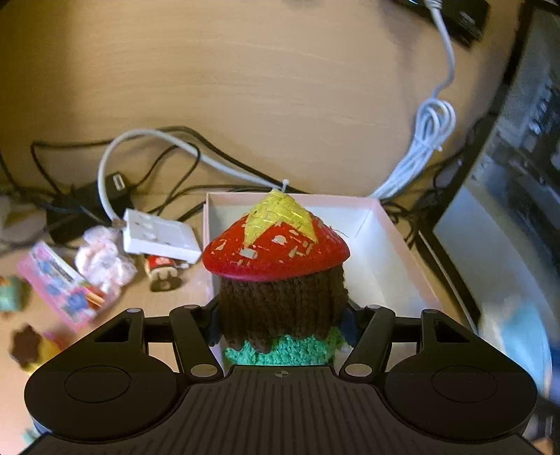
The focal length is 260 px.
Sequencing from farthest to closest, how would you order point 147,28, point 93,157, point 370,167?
point 370,167, point 93,157, point 147,28

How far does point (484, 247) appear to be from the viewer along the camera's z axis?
0.829 ft

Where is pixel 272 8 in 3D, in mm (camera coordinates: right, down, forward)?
(-11, -218, 188)

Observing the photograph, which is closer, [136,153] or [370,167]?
[136,153]

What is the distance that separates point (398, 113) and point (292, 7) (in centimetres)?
19.0

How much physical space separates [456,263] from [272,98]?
31.2cm

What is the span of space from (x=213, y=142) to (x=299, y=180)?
0.125 m

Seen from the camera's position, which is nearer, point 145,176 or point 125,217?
point 125,217

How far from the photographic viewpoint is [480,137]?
9.64 inches

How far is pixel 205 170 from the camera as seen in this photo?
1.001 feet

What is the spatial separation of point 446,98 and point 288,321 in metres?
0.365

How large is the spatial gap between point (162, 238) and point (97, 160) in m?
0.154

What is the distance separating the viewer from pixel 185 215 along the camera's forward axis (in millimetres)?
289

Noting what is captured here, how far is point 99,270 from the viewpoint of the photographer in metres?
0.195

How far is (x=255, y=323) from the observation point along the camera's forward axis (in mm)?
107

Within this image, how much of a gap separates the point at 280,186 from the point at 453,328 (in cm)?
28.8

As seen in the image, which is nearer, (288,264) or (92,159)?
(288,264)

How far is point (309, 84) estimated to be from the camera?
25.6 cm

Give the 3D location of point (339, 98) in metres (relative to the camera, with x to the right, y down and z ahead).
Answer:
(0.065, -0.154, 0.274)

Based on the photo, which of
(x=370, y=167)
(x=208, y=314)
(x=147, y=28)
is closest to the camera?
(x=208, y=314)

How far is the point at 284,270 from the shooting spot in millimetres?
103

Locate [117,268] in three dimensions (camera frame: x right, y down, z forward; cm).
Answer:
(-15.0, 3.4, 20.0)

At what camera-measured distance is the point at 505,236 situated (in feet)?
0.731
